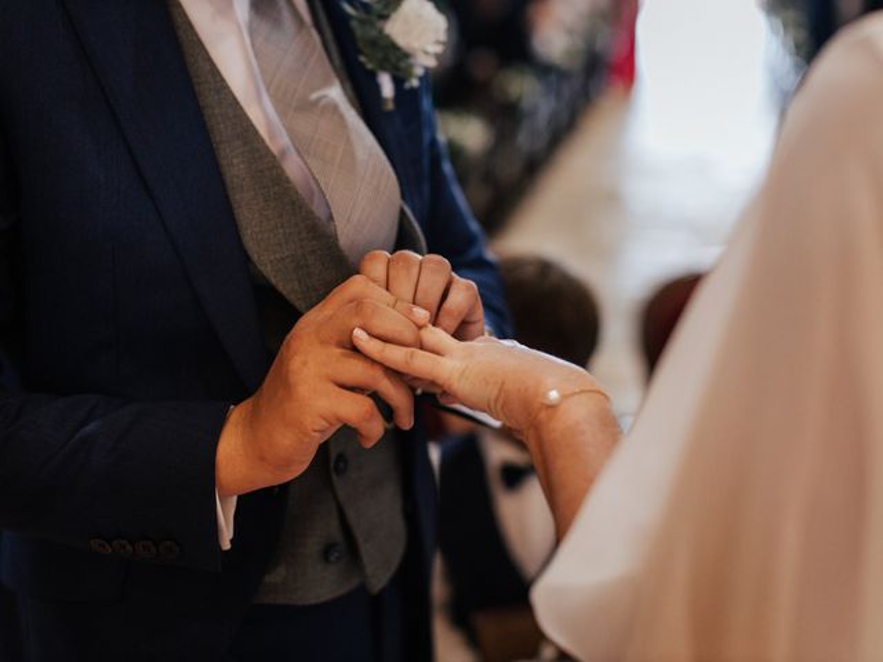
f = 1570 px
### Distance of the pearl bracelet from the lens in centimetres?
105.9

